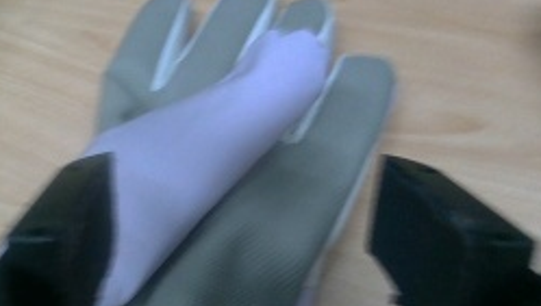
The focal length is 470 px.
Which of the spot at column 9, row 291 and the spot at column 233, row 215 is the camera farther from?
the spot at column 233, row 215
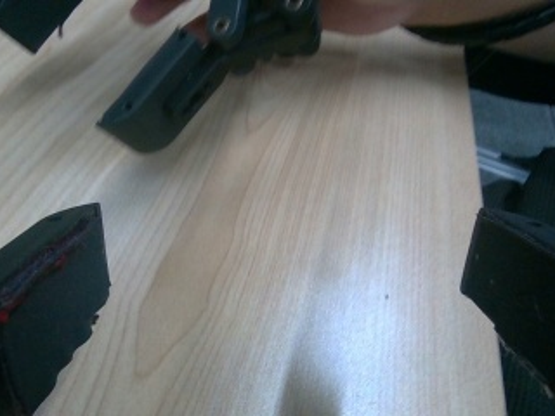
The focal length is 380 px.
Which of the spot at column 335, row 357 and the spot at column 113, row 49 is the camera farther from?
the spot at column 113, row 49
